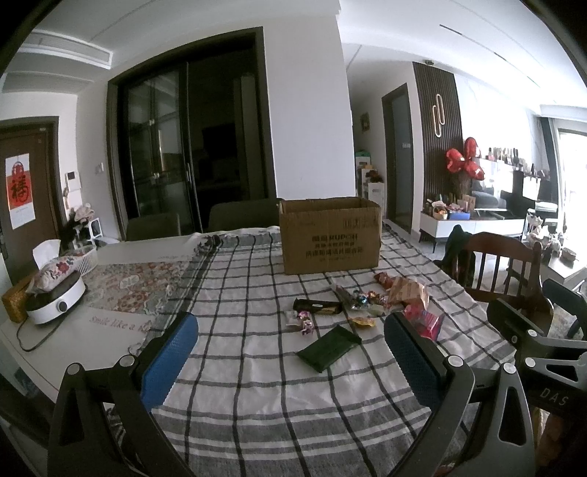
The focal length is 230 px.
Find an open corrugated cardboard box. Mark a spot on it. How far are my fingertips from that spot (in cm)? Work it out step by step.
Where the fingertips would meet: at (290, 308), depth ≈ 13.1 cm
Open corrugated cardboard box: at (330, 235), depth ≈ 48.9 cm
Forward = object depth - fingertip depth = 48.9 - 13.1 = 35.8 cm
Right of the fingertips ≈ 8.8 cm
Down from the fingertips ≈ -6.6 cm
Total distance = sqrt(forward^2 + right^2 + down^2) = sqrt(35.8^2 + 8.8^2 + (-6.6)^2) = 37.5 cm
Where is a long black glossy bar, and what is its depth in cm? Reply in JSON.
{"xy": [317, 306], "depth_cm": 38.7}
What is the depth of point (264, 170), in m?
1.591
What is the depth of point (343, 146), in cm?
149.6
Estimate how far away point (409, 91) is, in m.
2.030
